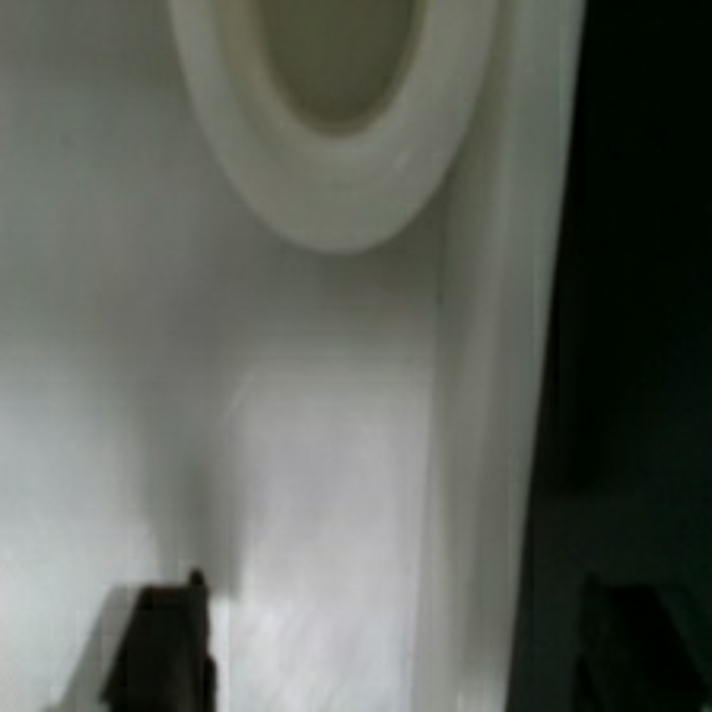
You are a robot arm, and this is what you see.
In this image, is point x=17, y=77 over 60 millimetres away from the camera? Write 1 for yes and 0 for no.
1
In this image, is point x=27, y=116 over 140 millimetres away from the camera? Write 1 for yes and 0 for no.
0
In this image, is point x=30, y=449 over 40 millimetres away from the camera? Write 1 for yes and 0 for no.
1
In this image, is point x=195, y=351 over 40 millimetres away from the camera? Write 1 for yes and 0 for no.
1
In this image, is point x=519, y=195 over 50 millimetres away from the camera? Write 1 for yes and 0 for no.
1
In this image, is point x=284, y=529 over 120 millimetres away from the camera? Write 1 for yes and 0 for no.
0
